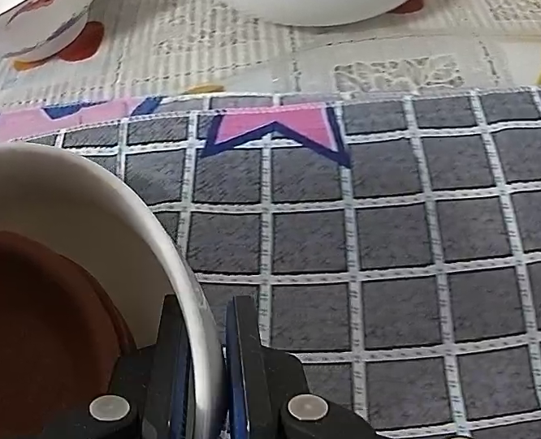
Is it pixel 473,63 or pixel 387,296 that's closer to the camera? Reply in plain English.
Pixel 387,296 is nearer.

Measured from the camera, is pixel 336,330 farther than pixel 31,274? Return a boolean.
True

Report the depth value at pixel 297,258. Reply in plain English.
I'd estimate 246 mm.

Quick check: how far is pixel 473,63 from pixel 336,330? Reply in plain English.
About 183 mm, straight-line.

How far does the camera sit from pixel 68,379? Reply in plain English.
Roughly 111 mm from the viewpoint.

